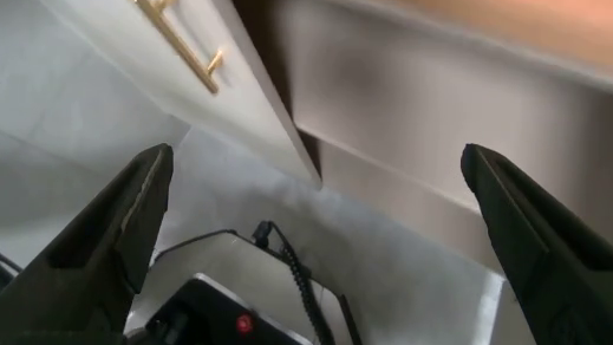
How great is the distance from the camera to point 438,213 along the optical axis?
721 millimetres

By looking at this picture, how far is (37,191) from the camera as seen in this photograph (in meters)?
0.707

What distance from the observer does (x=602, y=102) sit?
0.450 meters

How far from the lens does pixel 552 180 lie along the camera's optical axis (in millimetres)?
450

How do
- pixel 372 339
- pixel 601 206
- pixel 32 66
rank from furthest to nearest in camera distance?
1. pixel 372 339
2. pixel 32 66
3. pixel 601 206

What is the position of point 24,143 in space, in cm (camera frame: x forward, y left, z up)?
(63.7, 48.0, 4.9)

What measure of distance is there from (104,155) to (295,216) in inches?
17.25

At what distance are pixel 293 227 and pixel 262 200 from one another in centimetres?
10.1

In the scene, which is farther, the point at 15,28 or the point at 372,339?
the point at 372,339

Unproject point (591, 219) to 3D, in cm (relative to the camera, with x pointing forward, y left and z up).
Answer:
(43.1, -30.7, -5.0)

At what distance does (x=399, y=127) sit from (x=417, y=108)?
0.107 feet

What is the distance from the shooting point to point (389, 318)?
81.1 centimetres

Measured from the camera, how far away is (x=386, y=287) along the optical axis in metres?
0.824

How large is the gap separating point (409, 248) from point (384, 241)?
53 mm

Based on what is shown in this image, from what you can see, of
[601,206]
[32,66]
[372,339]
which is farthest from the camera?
[372,339]

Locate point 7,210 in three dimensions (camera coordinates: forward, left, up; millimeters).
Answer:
(674, 537, -69)

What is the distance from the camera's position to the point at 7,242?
70.6 centimetres

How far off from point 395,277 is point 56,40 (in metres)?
0.761

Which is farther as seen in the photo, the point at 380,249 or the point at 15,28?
the point at 380,249

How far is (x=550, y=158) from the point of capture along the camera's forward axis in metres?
0.454

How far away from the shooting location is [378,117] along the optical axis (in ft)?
1.687

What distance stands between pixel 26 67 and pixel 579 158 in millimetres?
771

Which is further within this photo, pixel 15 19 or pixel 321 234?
pixel 321 234
